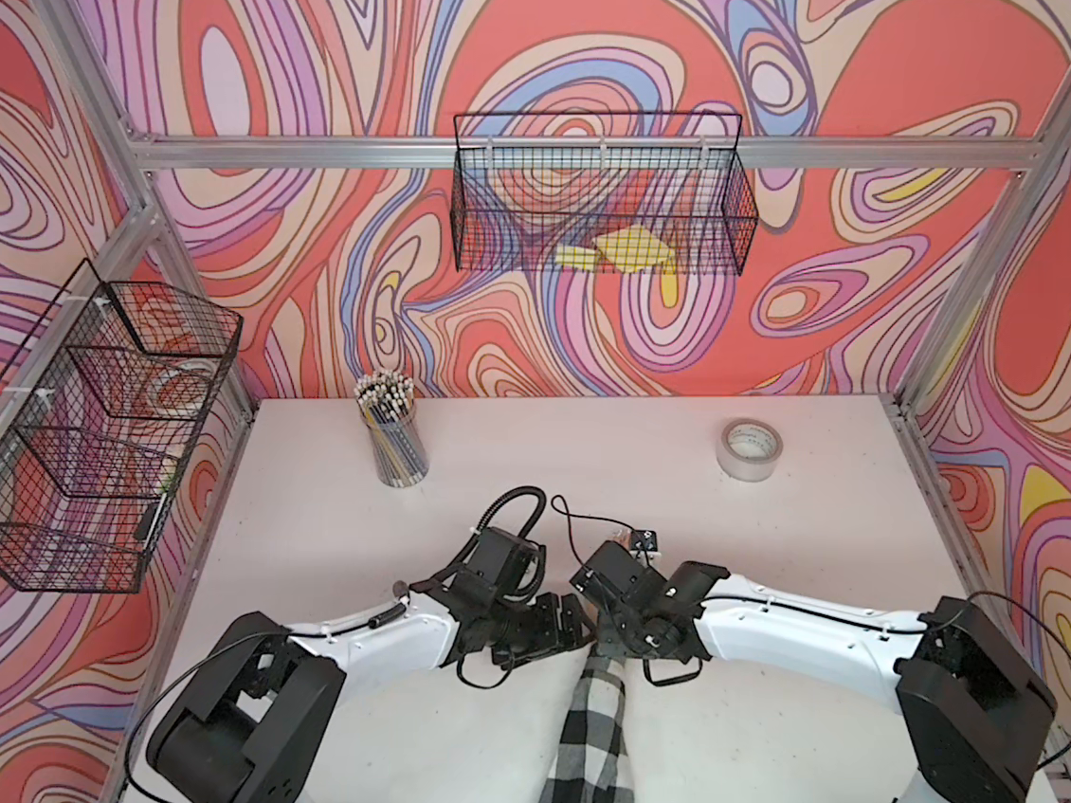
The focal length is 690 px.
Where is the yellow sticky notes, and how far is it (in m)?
(632, 247), 0.926 m
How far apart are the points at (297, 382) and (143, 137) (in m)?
0.45
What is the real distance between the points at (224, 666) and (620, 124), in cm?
80.4
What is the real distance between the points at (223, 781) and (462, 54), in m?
0.82
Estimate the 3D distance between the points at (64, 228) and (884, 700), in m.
0.97
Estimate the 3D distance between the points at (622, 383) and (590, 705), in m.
0.61
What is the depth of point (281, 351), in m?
1.19
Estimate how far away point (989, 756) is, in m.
0.45
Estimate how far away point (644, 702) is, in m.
0.89
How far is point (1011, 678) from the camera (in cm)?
48.4
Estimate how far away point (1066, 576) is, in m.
0.89
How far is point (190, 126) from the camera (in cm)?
89.7
